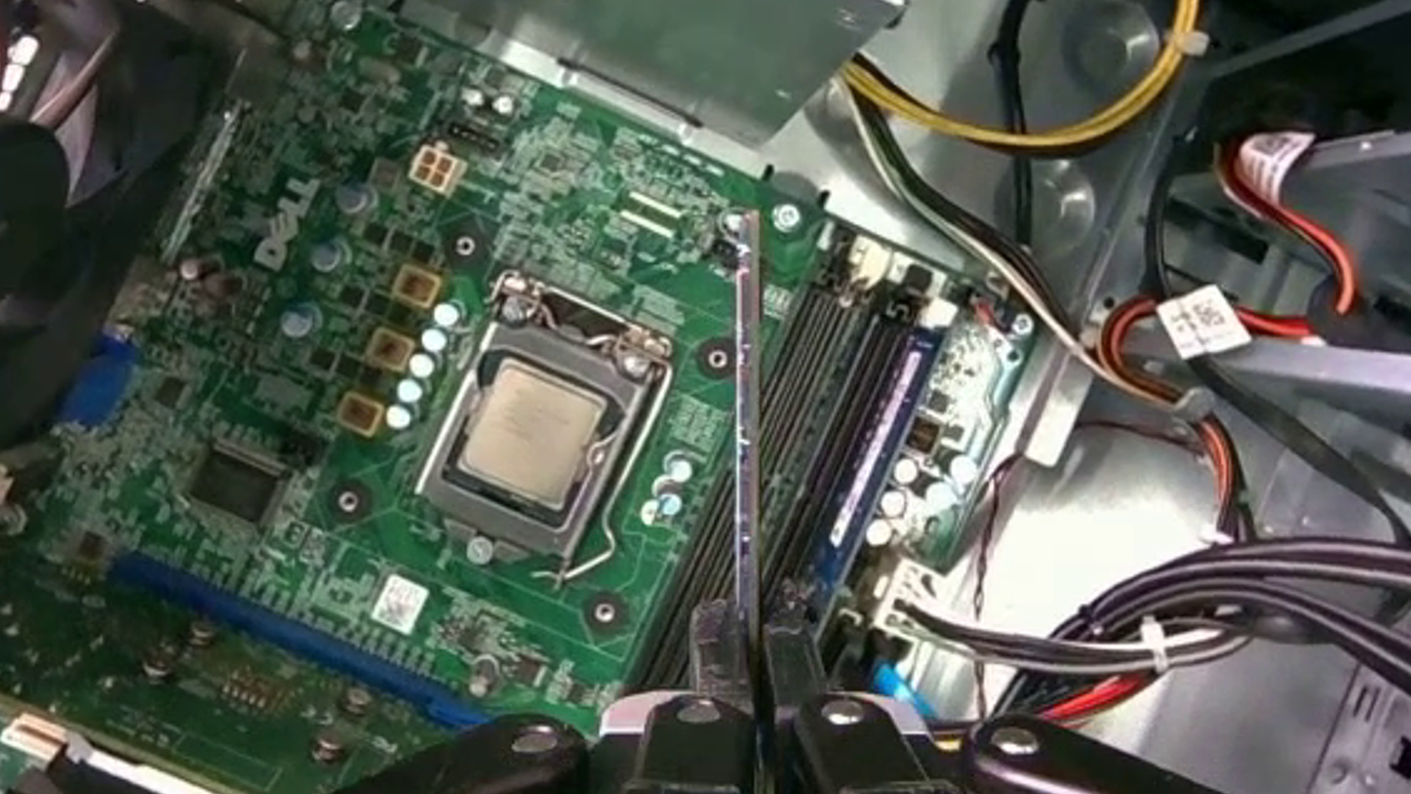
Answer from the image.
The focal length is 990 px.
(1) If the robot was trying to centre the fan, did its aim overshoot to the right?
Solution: Yes.
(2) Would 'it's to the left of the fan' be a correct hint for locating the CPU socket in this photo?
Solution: No.
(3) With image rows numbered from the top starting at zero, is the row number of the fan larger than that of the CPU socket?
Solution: No.
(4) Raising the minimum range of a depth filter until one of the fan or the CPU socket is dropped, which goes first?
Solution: The fan.
